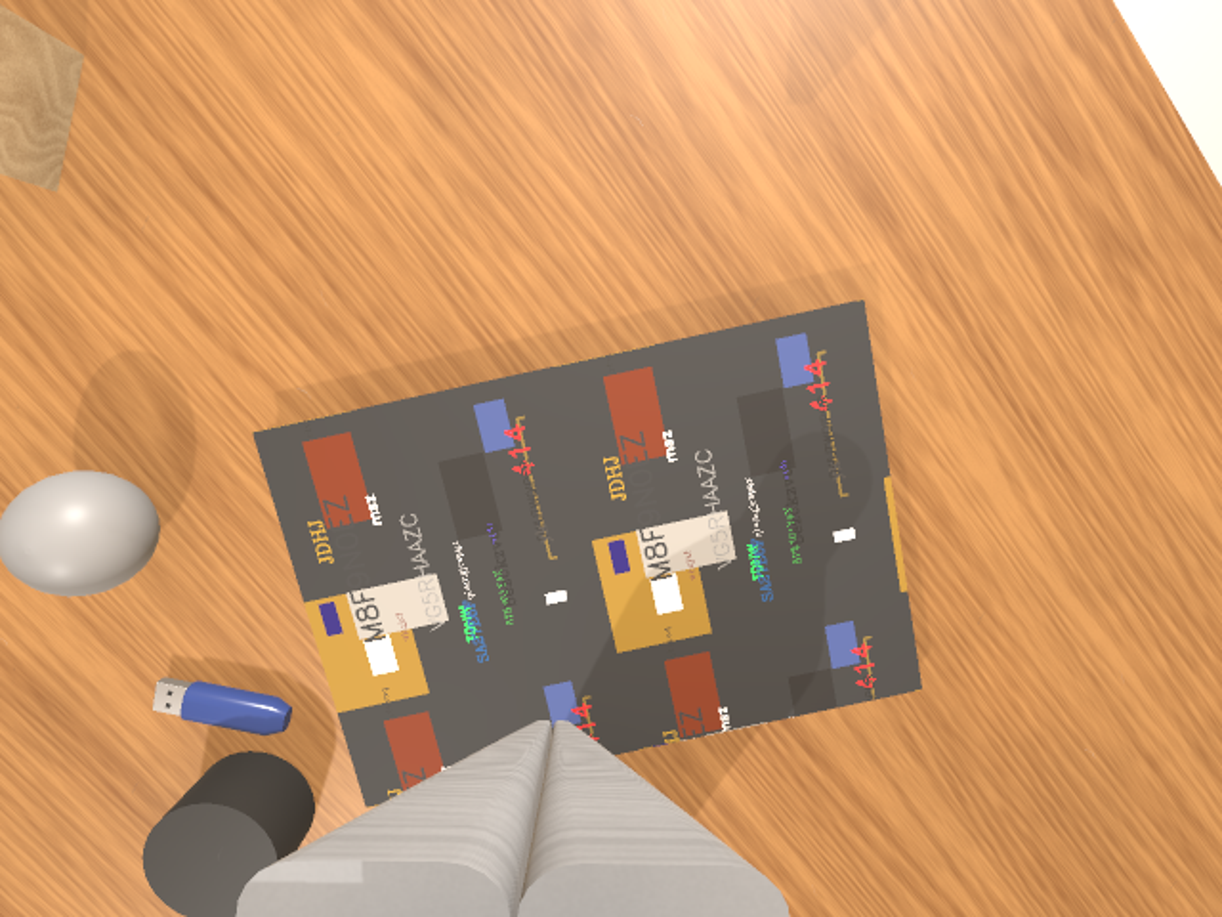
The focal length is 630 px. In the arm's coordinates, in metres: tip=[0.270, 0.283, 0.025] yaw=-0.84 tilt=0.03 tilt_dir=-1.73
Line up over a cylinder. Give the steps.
Cylinder: pixel (228, 833)
Going straight down, the gripper lands at: (572, 573)
Gap right in the picture ~ -0.122 m
Gap up in the picture ~ -0.091 m
Picture right, in the arm's axes = (cos(yaw), sin(yaw)) = (cos(-0.84), sin(-0.84)) = (0.667, -0.745)
Picture up, in the arm's axes = (-sin(yaw), cos(yaw)) = (0.745, 0.667)
Move = gap right * picture right + gap up * picture up = -0.122 * (0.667, -0.745) + (-0.091) * (0.745, 0.667) = (-0.149, 0.030) m
Goal = tip + move = (0.270, 0.283) + (-0.149, 0.030) = (0.121, 0.313) m
Length of the move = sqrt((-0.149)**2 + 0.030**2) = 0.152 m
Lined up before moving (within 0.02 m)? 0.152 >= 0.02, so no
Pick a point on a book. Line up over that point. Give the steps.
Book: pixel (604, 547)
Going straight down, the gripper lands at: (572, 573)
Gap right in the picture ~ 0.012 m
Gap up in the picture ~ 0.011 m
Picture right, in the arm's axes = (cos(yaw), sin(yaw)) = (cos(-0.84), sin(-0.84)) = (0.667, -0.745)
Picture up, in the arm's axes = (-sin(yaw), cos(yaw)) = (0.745, 0.667)
Move = gap right * picture right + gap up * picture up = 0.012 * (0.667, -0.745) + 0.011 * (0.745, 0.667) = (0.016, -0.002) m
Goal = tip + move = (0.270, 0.283) + (0.016, -0.002) = (0.286, 0.281) m
Length of the move = sqrt(0.016**2 + (-0.002)**2) = 0.016 m
Lined up before moving (within 0.02 m)? 0.016 < 0.02, so yes
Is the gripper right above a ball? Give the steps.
Ball: pixel (79, 533)
Going straight down, the gripper lands at: (572, 573)
Gap right in the picture ~ -0.156 m
Gap up in the picture ~ 0.021 m
Picture right, in the arm's axes = (cos(yaw), sin(yaw)) = (cos(-0.84), sin(-0.84)) = (0.667, -0.745)
Picture up, in the arm's axes = (-sin(yaw), cos(yaw)) = (0.745, 0.667)
Move = gap right * picture right + gap up * picture up = -0.156 * (0.667, -0.745) + 0.021 * (0.745, 0.667) = (-0.088, 0.130) m
Goal = tip + move = (0.270, 0.283) + (-0.088, 0.130) = (0.182, 0.413) m
Length of the move = sqrt((-0.088)**2 + 0.130**2) = 0.157 m
Lined up (within 0.02 m)? 0.157 >= 0.02, so no
